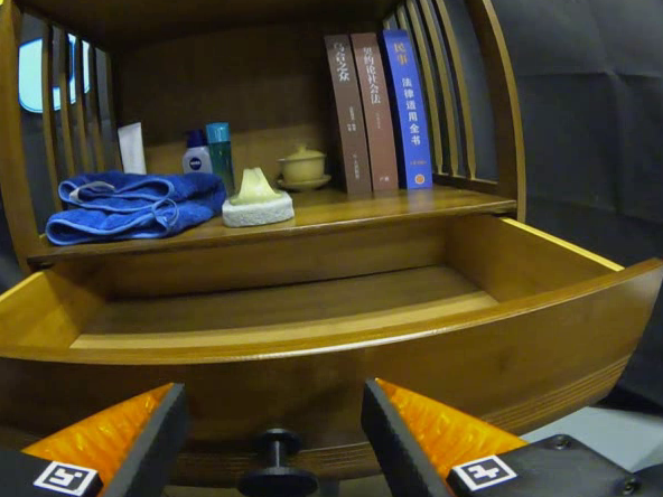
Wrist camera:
Operator: Is the distance from the camera to the lidded cup located at (300, 167) greater than the distance to the drawer located at (290, 349)?
Robot: yes
Operator: Roughly how far is the drawer located at (290, 349) from the countertop located at (401, 208) in the actual scene?
Robot: approximately 265 millimeters
Operator: Please report the distance between the lens and the folded blue towel located at (132, 206).
Robot: approximately 348 millimeters
Operator: The countertop located at (401, 208) — depth?
Robot: approximately 375 millimeters
Operator: Guess how far the white tube located at (132, 148) is from the lens.
Robot: approximately 528 millimeters
Operator: I want to know how far the pale soap-like block located at (257, 193) is from the camera.
Robot: approximately 360 millimeters
Operator: From this vantage point, how far off is pixel (353, 440)?
Robot: approximately 160 millimeters
Operator: Depth estimate for pixel (293, 75), please.
Robot: approximately 606 millimeters
